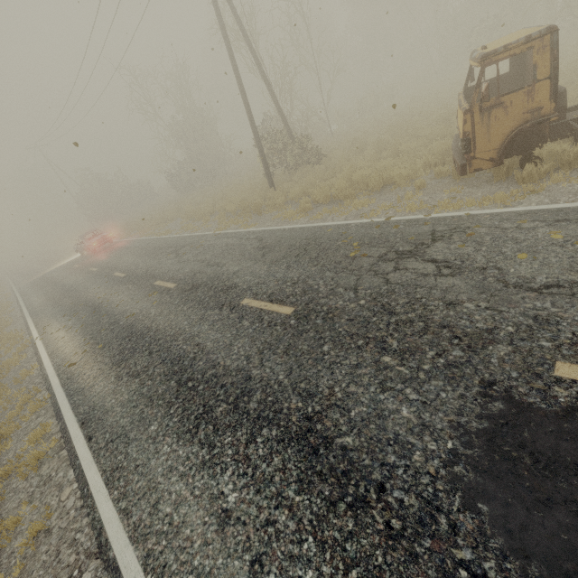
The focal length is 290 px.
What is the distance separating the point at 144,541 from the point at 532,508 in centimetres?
357

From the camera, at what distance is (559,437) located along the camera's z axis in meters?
2.30

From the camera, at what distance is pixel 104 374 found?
618 centimetres

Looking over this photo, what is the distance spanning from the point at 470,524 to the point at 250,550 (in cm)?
183

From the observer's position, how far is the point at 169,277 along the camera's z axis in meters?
9.57

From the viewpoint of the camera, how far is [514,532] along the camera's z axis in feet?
6.56

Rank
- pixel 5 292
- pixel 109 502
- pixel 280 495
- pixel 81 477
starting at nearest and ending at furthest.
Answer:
pixel 280 495 < pixel 109 502 < pixel 81 477 < pixel 5 292

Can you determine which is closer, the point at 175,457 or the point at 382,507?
the point at 382,507

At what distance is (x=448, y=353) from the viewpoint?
328 cm

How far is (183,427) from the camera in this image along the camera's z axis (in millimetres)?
4035

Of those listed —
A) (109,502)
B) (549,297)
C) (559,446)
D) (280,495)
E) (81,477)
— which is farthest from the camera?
(81,477)

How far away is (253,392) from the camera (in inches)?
158

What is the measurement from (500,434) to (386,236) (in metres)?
4.44

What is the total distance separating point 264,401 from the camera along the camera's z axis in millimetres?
3803

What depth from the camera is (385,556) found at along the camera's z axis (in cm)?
217

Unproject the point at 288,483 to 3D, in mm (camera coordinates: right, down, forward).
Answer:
(-4, 1934, 2871)

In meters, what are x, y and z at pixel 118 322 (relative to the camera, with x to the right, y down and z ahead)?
(-4.80, 0.95, 8.14)

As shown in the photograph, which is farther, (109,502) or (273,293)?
(273,293)

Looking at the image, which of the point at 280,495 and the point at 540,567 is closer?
the point at 540,567

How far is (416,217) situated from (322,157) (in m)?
10.5

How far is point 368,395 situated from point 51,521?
15.1 feet

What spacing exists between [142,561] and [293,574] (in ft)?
5.50

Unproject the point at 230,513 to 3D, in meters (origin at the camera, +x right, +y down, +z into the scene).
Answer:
(-0.58, 2.24, 2.88)
